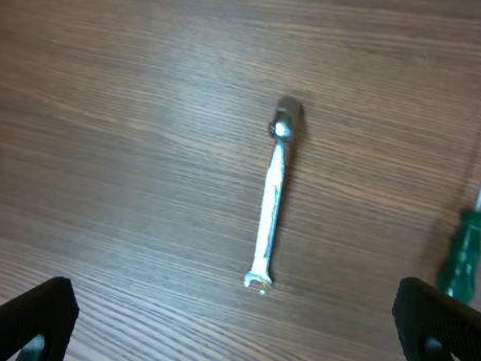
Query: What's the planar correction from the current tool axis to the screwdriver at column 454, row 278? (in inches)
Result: 5.3 in to the right / 3.1 in down.
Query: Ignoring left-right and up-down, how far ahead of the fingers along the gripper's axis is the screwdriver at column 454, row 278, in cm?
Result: 8.8 cm.
